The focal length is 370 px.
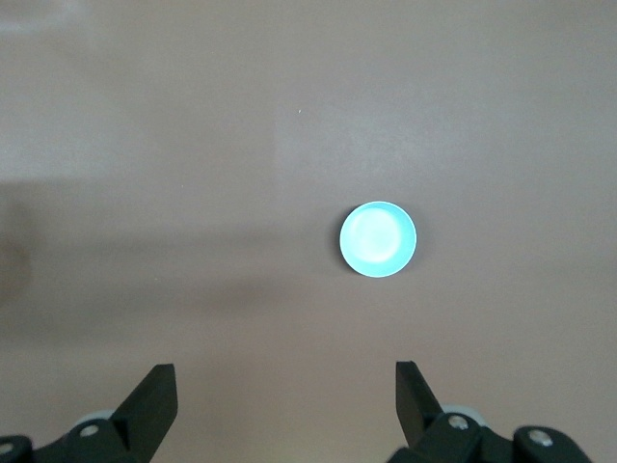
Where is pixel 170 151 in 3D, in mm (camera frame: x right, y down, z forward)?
(-233, -134, 616)

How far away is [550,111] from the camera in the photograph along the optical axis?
1.965 feet

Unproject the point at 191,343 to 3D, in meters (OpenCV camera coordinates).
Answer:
(-0.213, 0.197, 0.662)

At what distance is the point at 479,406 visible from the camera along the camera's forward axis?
2.195ft

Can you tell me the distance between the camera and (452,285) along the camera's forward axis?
2.100 ft

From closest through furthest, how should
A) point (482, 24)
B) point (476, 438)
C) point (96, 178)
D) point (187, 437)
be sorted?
point (476, 438) → point (482, 24) → point (96, 178) → point (187, 437)

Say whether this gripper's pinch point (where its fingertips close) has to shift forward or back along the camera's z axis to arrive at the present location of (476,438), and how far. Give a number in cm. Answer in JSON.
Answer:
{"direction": "back", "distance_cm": 6.6}

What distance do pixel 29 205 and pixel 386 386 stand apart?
0.695m

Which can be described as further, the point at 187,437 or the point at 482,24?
the point at 187,437

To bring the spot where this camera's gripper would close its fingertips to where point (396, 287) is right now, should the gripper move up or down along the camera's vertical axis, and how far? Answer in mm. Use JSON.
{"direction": "down", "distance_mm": 35}

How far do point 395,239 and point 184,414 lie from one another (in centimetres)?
49.6

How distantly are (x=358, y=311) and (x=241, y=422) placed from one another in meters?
0.299

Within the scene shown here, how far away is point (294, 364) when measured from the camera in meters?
0.664

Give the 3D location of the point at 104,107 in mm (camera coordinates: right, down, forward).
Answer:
(-339, -206, 608)

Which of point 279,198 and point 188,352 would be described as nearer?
point 279,198

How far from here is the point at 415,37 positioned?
23.09 inches

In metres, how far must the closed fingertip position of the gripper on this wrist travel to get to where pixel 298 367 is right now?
0.532

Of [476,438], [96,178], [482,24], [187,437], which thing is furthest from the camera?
[187,437]

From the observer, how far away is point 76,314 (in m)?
0.657

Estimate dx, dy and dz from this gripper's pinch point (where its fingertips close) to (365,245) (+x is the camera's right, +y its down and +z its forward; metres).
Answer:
(0.103, -0.039, 0.462)

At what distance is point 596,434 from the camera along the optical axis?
0.675 metres

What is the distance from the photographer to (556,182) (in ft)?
2.014

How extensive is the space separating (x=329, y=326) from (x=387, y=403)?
180 millimetres

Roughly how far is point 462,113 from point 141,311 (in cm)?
64.0

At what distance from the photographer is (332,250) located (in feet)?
2.083

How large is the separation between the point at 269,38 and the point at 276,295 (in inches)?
16.61
